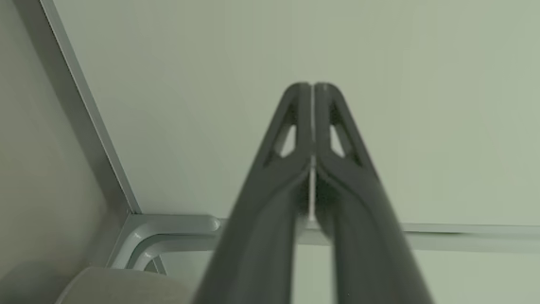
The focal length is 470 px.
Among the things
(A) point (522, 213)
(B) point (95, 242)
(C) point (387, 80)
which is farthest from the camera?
(B) point (95, 242)

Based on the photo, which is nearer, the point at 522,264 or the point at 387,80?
the point at 387,80

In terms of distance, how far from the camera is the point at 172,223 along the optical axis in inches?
38.51

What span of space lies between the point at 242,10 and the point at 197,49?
9.9 centimetres

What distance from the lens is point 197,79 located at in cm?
71.2

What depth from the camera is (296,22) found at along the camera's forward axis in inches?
24.28

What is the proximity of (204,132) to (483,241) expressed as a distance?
0.541 m

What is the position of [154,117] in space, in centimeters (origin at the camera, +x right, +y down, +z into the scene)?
(-19.1, -5.9, 78.2)

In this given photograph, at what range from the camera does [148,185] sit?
2.966 feet

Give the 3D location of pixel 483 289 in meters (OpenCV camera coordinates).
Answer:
(0.425, 0.270, 0.936)

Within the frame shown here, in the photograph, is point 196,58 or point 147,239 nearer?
point 196,58

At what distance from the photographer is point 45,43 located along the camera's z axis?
761 mm

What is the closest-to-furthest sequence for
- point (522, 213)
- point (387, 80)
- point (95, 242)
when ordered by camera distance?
point (387, 80) < point (522, 213) < point (95, 242)

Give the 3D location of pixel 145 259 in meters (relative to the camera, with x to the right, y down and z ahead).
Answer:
(-0.248, 0.210, 0.985)

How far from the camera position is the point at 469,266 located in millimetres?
895

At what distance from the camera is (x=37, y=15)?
73.3 centimetres

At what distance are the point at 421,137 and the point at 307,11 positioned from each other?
28.1 cm

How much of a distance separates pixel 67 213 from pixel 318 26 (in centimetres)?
56.4

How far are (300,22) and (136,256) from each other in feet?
2.000

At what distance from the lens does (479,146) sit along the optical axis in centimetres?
71.1

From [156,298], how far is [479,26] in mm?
585

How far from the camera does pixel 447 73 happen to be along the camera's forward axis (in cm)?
62.9

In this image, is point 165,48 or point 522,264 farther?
point 522,264
